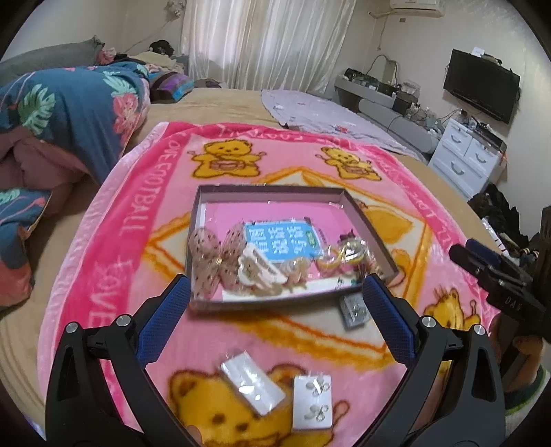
(1) Could you estimate how far the surface at [259, 326] is from the camera, in centimeters? Number only.
Solution: 23.2
(2) Need depth of the surface at [269, 55] from the camera. (Unit: centimeters) Number only.
Solution: 201.8
(3) Check whether the surface at [352, 101] lies at a greater depth than the surface at [301, 311].
Solution: yes
(4) distance from the surface at [259, 326] to the surface at [301, 311], in centimeters? Number only.
Solution: 5.9
(5) Where along the depth axis is the surface at [201, 178], counting from the camera, in centimeters? Number only.
Solution: 44.1
(6) Work out how far the surface at [352, 101] is from the surface at [269, 55]. (Unit: centimeters) Number only.
Solution: 122.9
(7) The surface at [419, 171] and the surface at [281, 146]: which of them is farther from the lens?
Solution: surface at [419, 171]
